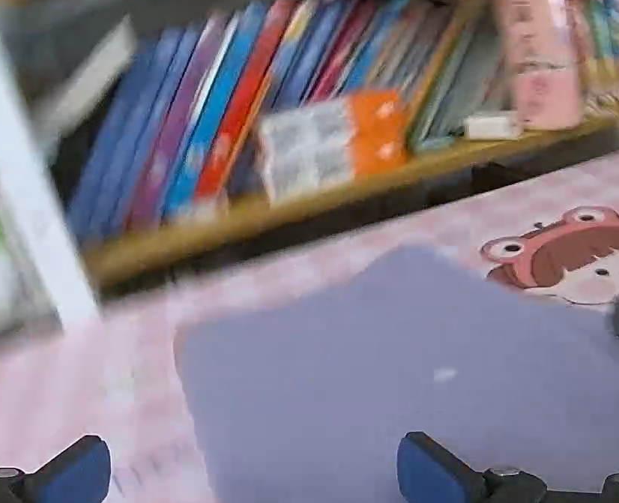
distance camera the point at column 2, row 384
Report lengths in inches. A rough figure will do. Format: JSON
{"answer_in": 15}
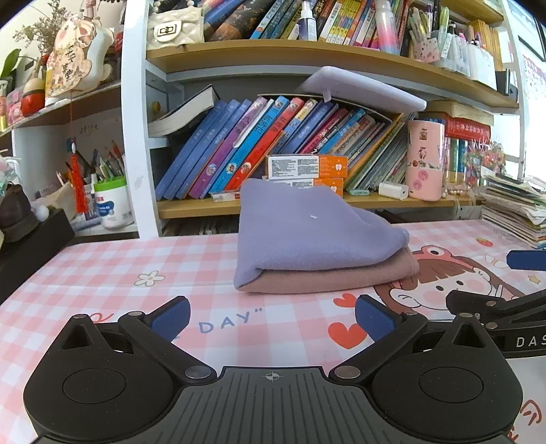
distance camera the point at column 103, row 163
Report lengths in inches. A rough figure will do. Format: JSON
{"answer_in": 20}
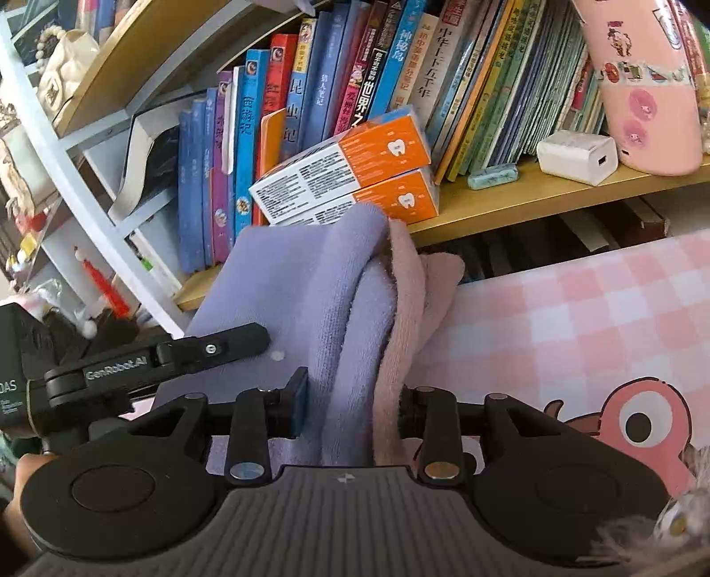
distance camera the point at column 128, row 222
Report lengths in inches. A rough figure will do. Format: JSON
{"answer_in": 14}
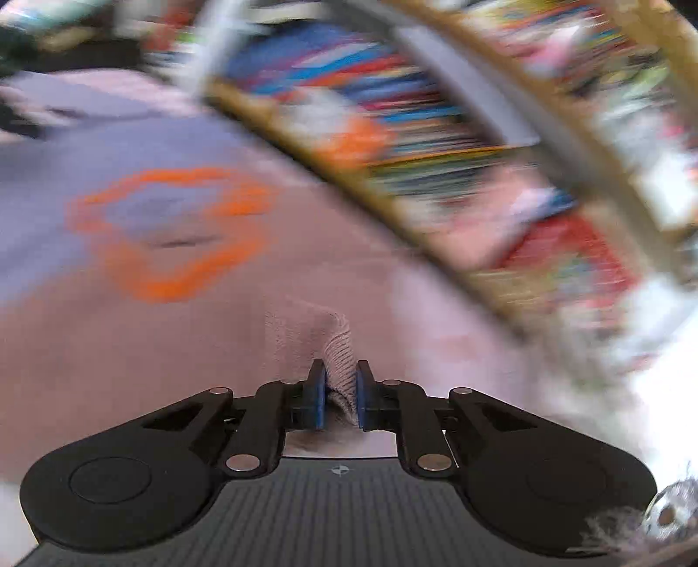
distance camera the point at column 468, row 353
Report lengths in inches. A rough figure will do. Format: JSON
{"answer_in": 17}
